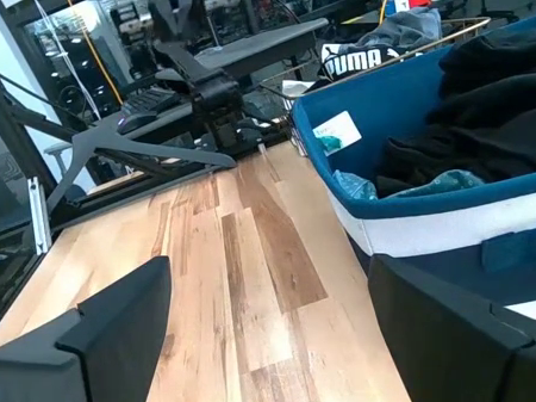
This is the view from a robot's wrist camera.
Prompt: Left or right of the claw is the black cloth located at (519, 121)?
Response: Right

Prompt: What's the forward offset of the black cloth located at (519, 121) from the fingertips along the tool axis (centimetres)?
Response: 14.5 cm

